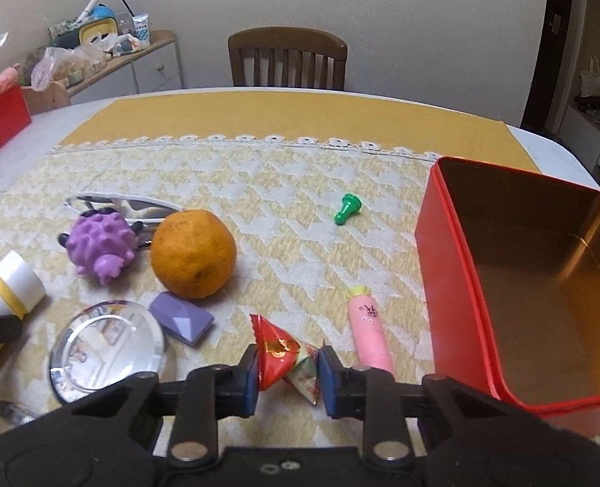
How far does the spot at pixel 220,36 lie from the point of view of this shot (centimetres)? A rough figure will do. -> 104
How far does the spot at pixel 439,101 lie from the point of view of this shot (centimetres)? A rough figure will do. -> 109
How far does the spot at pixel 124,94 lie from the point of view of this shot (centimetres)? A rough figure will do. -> 82
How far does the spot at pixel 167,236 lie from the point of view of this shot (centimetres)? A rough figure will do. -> 19
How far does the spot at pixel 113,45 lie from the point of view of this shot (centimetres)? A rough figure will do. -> 85
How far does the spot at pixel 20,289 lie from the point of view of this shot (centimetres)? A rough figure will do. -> 18
